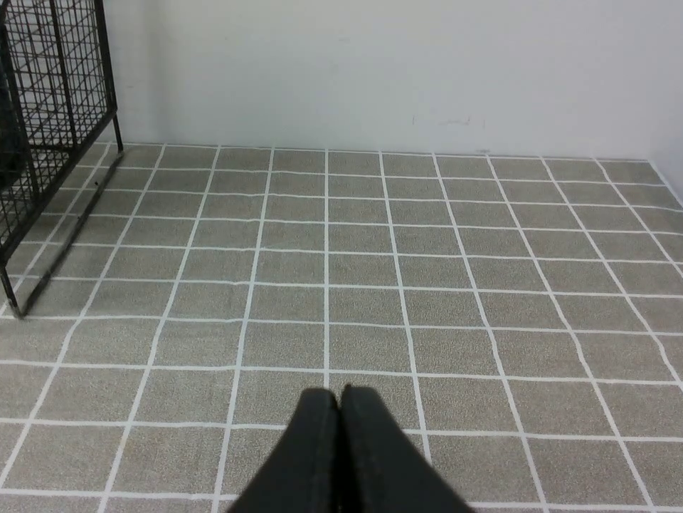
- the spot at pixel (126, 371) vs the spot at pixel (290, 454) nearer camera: the spot at pixel (290, 454)
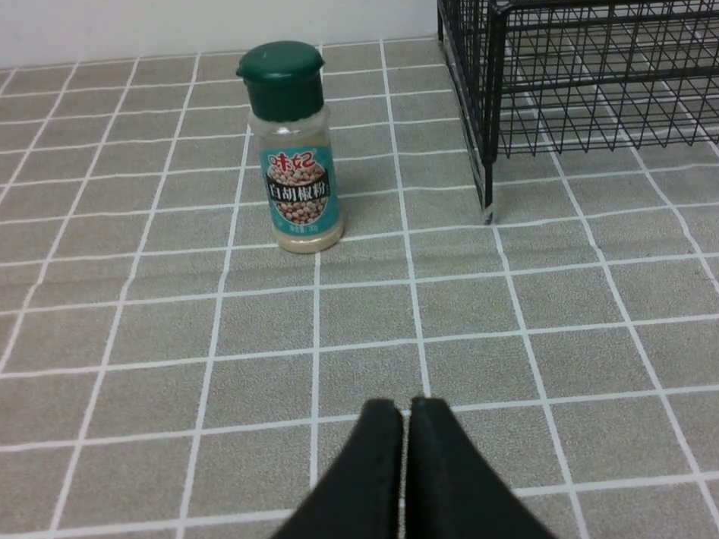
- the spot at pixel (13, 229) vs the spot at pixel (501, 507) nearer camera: the spot at pixel (501, 507)
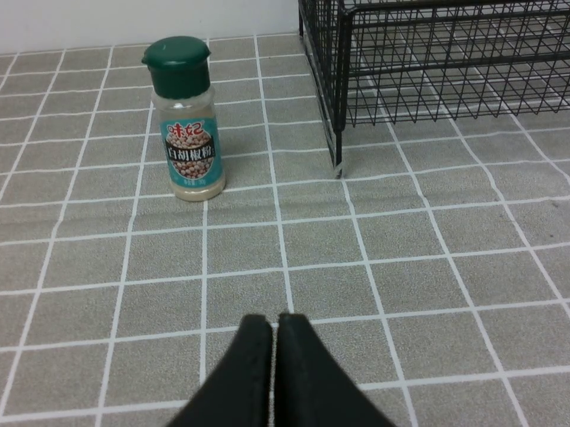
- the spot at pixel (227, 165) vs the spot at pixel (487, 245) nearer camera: the spot at pixel (487, 245)
